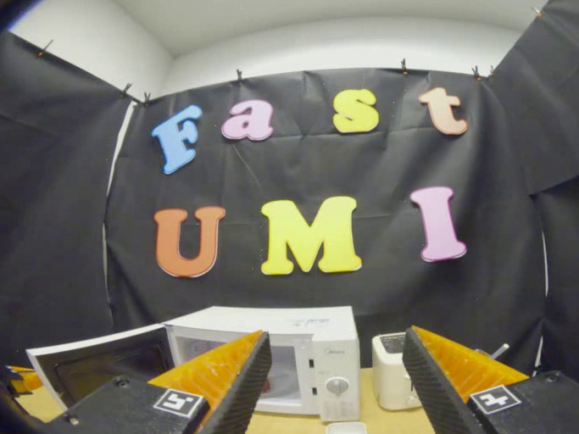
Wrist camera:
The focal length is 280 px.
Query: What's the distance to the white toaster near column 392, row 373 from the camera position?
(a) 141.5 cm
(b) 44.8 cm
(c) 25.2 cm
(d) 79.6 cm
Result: b
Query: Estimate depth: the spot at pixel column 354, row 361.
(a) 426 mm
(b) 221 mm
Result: a
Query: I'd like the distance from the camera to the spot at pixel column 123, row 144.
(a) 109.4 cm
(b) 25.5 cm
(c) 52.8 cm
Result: a
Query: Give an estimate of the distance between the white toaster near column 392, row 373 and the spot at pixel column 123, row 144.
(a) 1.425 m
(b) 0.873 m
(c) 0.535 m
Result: a
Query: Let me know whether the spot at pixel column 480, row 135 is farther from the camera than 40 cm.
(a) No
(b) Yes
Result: b
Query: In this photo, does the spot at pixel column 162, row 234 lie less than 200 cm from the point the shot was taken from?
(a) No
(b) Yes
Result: b
